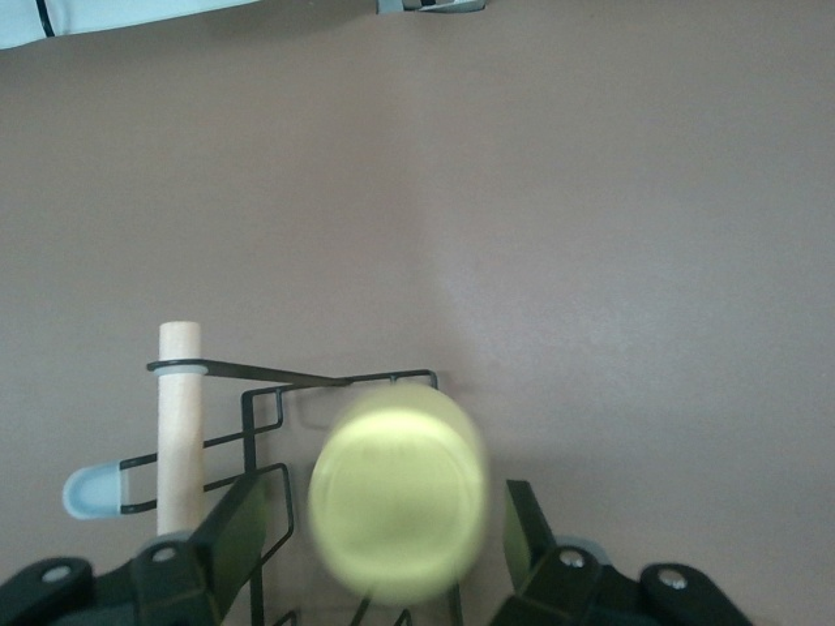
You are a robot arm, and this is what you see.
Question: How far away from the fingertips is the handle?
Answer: About 73 millimetres straight-line.

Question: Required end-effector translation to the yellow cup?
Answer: 3 millimetres to the right, 2 millimetres up and 3 millimetres back in the hand's frame.

